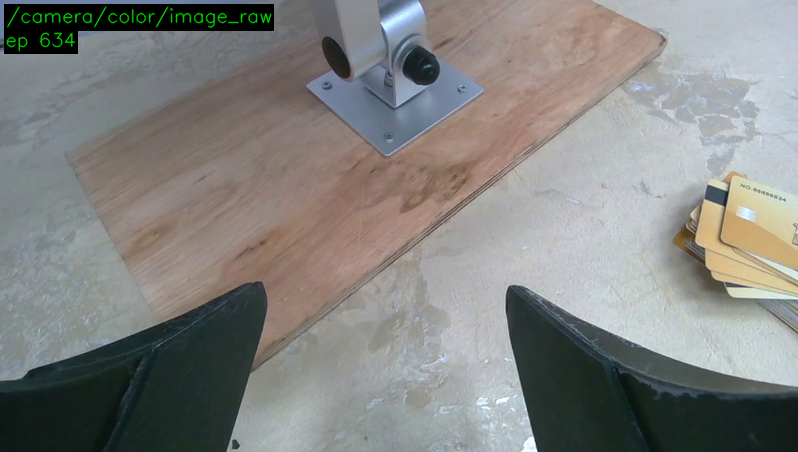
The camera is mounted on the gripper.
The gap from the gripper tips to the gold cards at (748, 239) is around 21.7 centimeters.
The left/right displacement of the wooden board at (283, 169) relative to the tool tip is 7.6 centimeters left.
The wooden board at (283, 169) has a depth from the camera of 27.7 centimeters.
